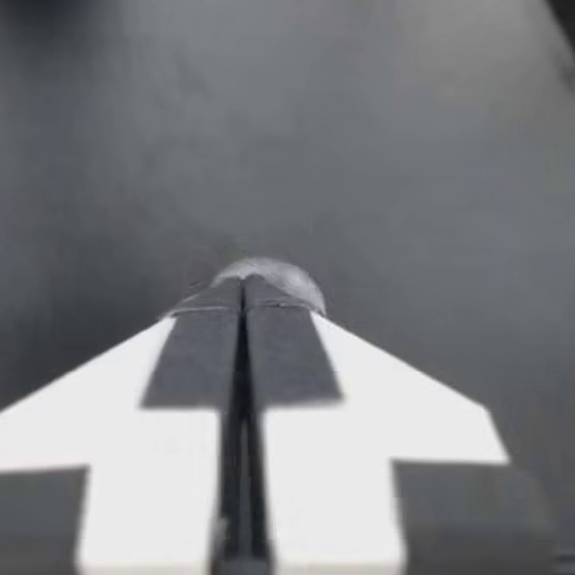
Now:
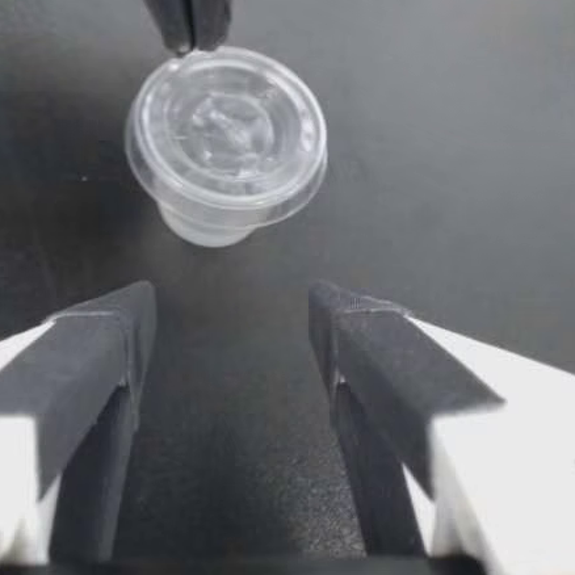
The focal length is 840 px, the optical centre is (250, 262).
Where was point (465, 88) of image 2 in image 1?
[417, 275]
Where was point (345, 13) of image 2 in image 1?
[336, 231]
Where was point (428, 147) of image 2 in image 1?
[394, 316]
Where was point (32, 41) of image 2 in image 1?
[138, 263]
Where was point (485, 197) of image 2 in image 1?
[433, 346]
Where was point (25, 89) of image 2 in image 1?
[136, 294]
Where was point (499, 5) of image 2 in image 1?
[439, 218]
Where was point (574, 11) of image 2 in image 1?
[491, 217]
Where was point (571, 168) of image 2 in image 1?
[491, 324]
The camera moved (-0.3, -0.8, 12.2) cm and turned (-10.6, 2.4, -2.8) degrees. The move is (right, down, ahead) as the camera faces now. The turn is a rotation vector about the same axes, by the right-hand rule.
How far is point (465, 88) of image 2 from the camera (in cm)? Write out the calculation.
In image 1: (417, 275)
Lens distortion: small
With the camera's turn undone = (417, 275) rotated by (10.6, -2.4, 2.8) degrees = (386, 126)
Disparity in x = 386 - 465 = -79 px
Pixels from centre = 386 - 250 = 136 px
Depth = (focal length · move right - pixels from centre · move ahead) / disparity = (840 · (-0.3) - 136 · 12.2) / (-79) = (-252 - 1659.2) / (-79) = -1911.2 / (-79) = 24.2 cm
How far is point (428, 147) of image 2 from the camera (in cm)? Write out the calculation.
In image 1: (394, 316)
Lens distortion: small
With the camera's turn undone = (394, 316) rotated by (10.6, -2.4, 2.8) degrees = (360, 166)
Disparity in x = 360 - 428 = -68 px
Pixels from centre = 360 - 250 = 110 px
Depth = (focal length · move right - pixels from centre · move ahead) / disparity = (840 · (-0.3) - 110 · 12.2) / (-68) = (-252 - 1342) / (-68) = -1594 / (-68) = 23.4 cm
